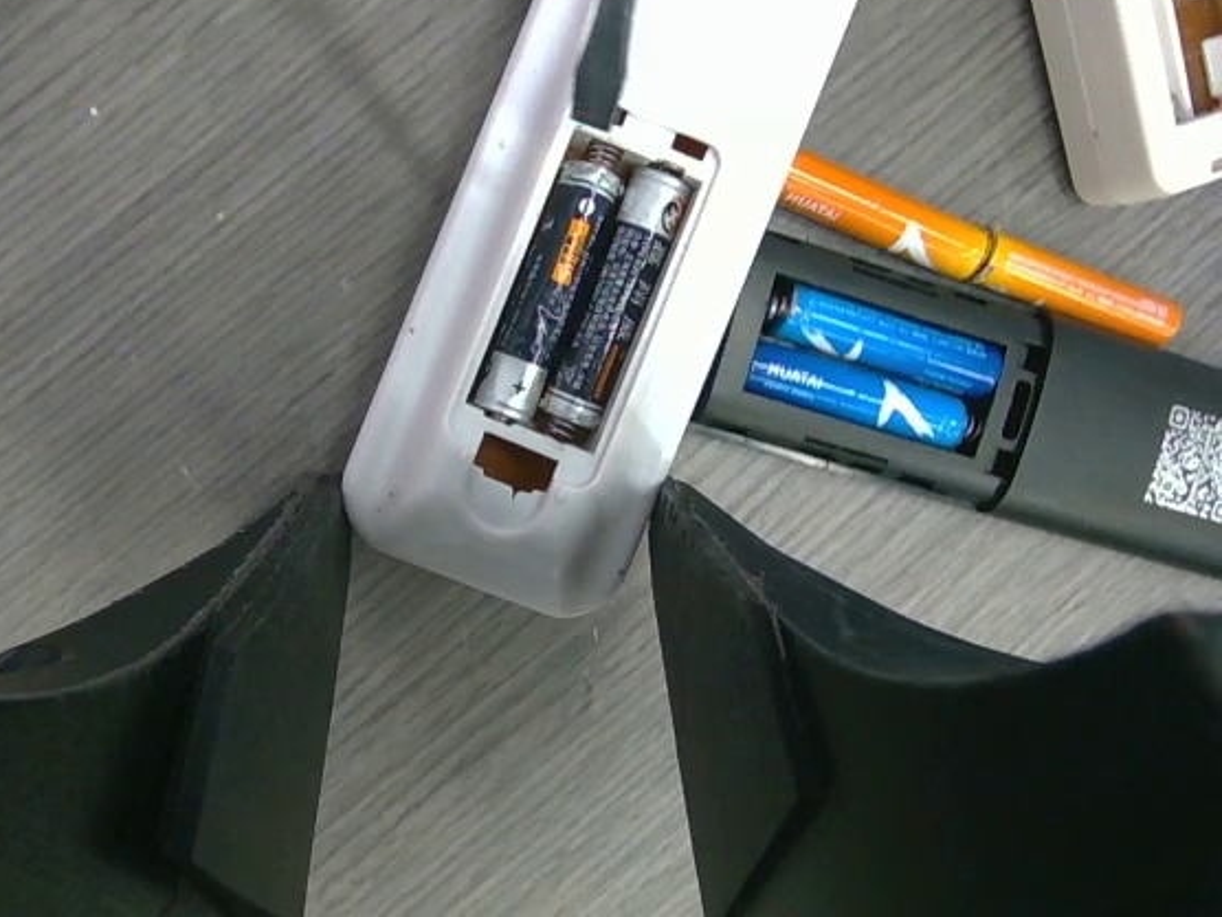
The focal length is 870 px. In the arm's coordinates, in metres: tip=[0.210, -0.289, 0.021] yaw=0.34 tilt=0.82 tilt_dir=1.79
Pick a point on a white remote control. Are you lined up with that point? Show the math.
White remote control: at (739, 16)
Spot straight below the gripper: (501, 499)
Error right in the picture: about 0.035 m
Error up in the picture: about 0.077 m
Picture right, in the arm's axes = (cos(yaw), sin(yaw)) = (cos(0.34), sin(0.34)) = (0.943, 0.333)
Picture up, in the arm's axes = (-sin(yaw), cos(yaw)) = (-0.333, 0.943)
Move = error right * picture right + error up * picture up = 0.035 * (0.943, 0.333) + 0.077 * (-0.333, 0.943) = (0.007, 0.084) m
New position = tip + move = (0.210, -0.289) + (0.007, 0.084) = (0.217, -0.205) m
Length of the move = sqrt(0.007^2 + 0.084^2) = 0.084 m
Lined up (within 0.02 m)? 0.084 >= 0.02, so no
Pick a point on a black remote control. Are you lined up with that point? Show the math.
Black remote control: at (1113, 443)
Spot straight below the gripper: (501, 499)
Error right in the picture: about 0.112 m
Error up in the picture: about 0.009 m
Picture right, in the arm's axes = (cos(yaw), sin(yaw)) = (cos(0.34), sin(0.34)) = (0.943, 0.333)
Picture up, in the arm's axes = (-sin(yaw), cos(yaw)) = (-0.333, 0.943)
Move = error right * picture right + error up * picture up = 0.112 * (0.943, 0.333) + 0.009 * (-0.333, 0.943) = (0.103, 0.046) m
New position = tip + move = (0.210, -0.289) + (0.103, 0.046) = (0.313, -0.243) m
Length of the move = sqrt(0.103^2 + 0.046^2) = 0.113 m
Lined up (within 0.02 m)? 0.113 >= 0.02, so no
